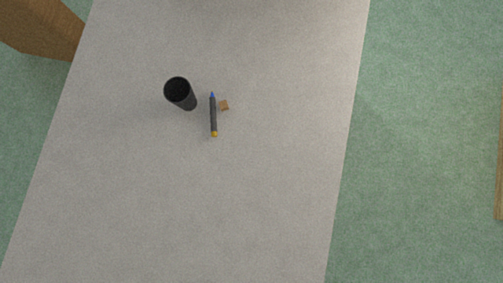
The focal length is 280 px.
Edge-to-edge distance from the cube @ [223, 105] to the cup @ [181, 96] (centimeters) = 6
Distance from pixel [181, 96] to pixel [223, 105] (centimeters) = 13
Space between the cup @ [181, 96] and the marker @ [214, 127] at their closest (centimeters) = 4
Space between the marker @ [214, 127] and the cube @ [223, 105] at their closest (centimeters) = 1
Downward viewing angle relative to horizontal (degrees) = 79
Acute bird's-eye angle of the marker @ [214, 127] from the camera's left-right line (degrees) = 86
